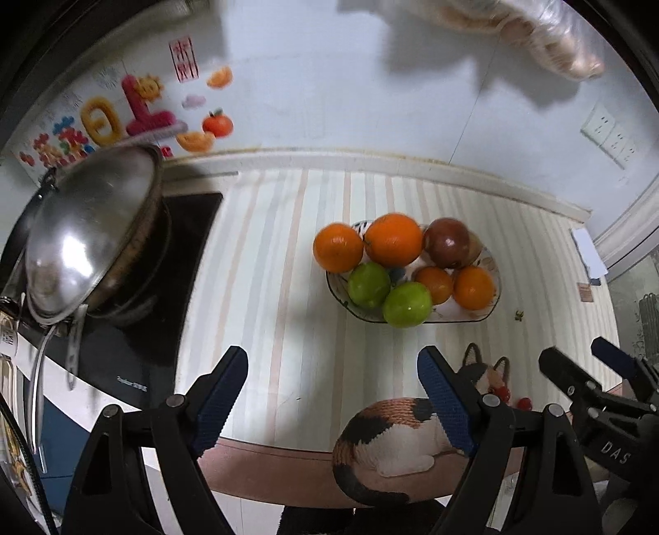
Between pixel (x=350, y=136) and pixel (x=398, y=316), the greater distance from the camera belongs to pixel (x=350, y=136).
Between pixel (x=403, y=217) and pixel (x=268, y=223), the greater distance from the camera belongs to pixel (x=268, y=223).
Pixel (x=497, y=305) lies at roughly 0.355 metres from the camera.
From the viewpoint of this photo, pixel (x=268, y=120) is 0.369 metres away.
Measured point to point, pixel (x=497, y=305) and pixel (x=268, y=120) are 0.503 metres apart.
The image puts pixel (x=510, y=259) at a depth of 0.395 metres.
